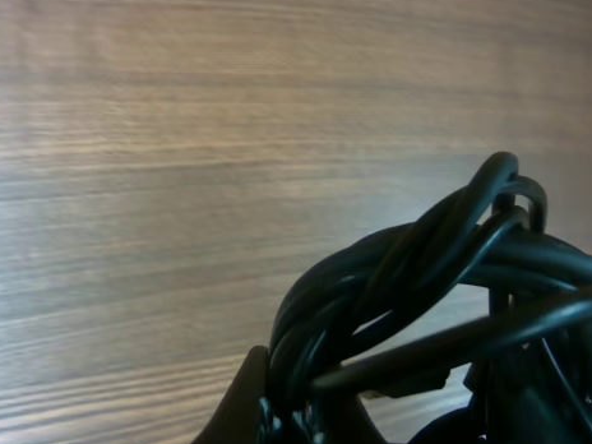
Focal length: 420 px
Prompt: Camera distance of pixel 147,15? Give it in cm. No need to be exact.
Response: 26 cm

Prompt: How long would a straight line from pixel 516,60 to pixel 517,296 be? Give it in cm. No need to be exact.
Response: 36 cm

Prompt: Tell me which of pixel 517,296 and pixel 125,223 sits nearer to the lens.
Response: pixel 517,296

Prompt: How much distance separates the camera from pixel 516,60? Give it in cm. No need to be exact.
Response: 37 cm

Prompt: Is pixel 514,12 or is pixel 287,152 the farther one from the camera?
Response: pixel 514,12

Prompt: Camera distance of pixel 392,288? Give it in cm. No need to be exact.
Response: 8 cm

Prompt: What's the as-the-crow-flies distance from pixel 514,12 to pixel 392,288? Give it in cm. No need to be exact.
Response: 40 cm

